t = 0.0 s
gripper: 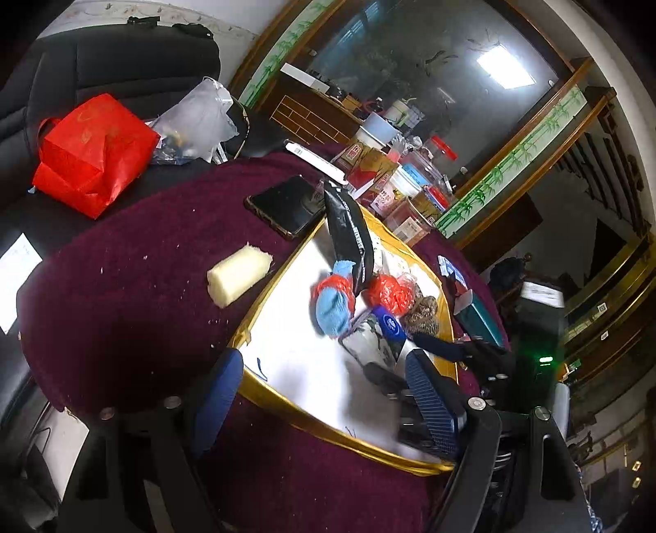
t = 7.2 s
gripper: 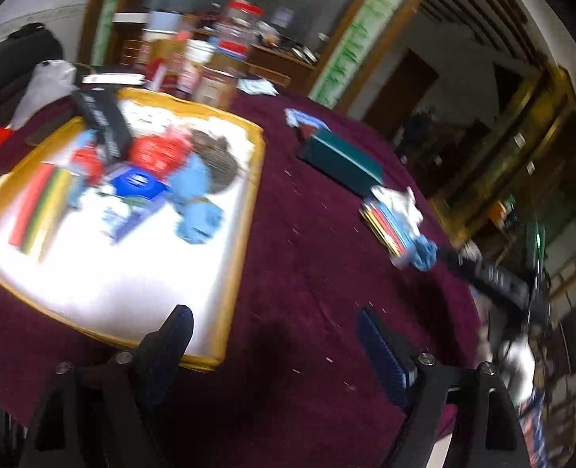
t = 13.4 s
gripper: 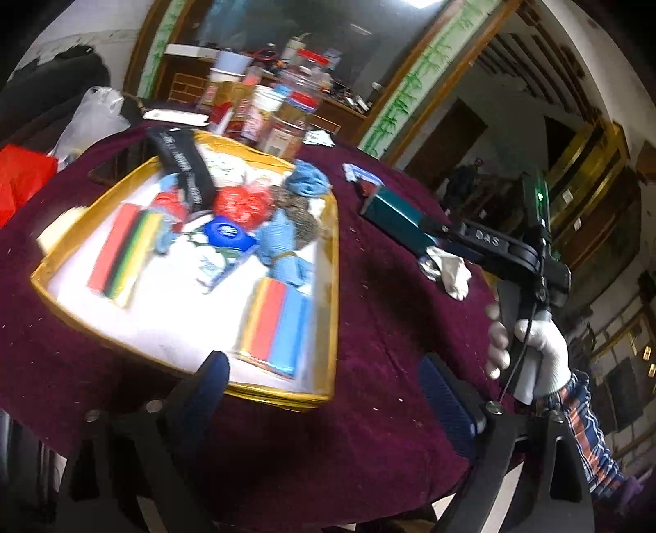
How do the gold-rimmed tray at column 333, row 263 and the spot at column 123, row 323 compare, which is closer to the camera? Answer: the spot at column 123, row 323
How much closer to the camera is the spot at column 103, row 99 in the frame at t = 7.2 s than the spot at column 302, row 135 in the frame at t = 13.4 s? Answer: 21.0 centimeters
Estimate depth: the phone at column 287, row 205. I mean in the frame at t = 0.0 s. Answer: 30.7 centimeters
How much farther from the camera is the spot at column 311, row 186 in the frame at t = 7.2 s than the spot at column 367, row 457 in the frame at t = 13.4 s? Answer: 18.9 centimeters
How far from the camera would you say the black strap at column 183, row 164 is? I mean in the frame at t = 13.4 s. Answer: 21.3 centimeters
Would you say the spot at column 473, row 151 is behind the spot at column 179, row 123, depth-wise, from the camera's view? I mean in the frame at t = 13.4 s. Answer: yes
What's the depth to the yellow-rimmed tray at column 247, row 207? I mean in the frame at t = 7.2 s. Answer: 20.5 centimeters
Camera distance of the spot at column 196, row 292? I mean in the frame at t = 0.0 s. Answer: 17.1 centimeters
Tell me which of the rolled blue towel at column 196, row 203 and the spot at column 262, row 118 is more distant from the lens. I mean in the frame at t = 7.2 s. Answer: the spot at column 262, row 118
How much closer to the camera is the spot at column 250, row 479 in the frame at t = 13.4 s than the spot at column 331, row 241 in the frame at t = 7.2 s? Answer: 17.2 centimeters
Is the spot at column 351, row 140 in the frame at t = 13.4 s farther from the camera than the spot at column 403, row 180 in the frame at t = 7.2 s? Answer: yes
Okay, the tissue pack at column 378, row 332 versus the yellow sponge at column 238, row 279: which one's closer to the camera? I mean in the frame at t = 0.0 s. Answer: the yellow sponge
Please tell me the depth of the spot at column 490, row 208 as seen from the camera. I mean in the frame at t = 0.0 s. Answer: 124.9 centimeters
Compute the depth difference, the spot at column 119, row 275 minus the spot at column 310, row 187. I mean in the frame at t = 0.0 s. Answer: -24.7 centimeters
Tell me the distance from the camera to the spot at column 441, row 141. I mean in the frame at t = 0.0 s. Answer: 48.0 centimeters
